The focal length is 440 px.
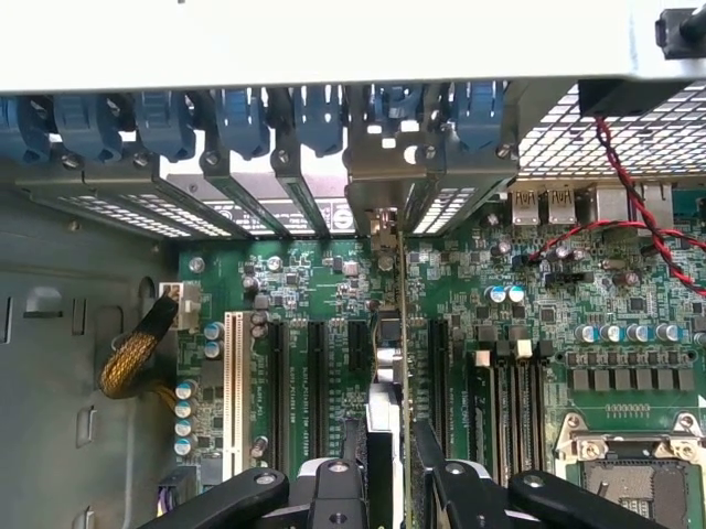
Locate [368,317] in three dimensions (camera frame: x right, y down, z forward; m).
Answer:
(0.009, 0.025, 0.226)

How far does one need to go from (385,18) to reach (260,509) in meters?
0.105

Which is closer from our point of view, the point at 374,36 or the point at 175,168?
the point at 374,36

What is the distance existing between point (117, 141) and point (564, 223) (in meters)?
0.193

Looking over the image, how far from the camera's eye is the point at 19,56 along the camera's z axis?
0.265 feet

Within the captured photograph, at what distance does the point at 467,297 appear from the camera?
0.225 metres

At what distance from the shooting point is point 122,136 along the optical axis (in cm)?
12.0

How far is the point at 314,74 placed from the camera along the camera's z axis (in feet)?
0.262

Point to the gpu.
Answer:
[389, 364]

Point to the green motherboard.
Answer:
[320,285]

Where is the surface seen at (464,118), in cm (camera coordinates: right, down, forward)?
(2.8, -3.8, 10.9)

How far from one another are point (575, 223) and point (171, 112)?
0.191 m

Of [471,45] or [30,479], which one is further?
[30,479]

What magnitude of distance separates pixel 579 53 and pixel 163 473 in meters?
0.250

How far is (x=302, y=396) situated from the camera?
8.77 inches

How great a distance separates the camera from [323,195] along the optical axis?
0.508 ft

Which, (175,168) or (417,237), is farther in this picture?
(417,237)

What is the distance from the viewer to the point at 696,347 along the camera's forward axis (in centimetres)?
21.9

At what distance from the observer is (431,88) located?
115mm
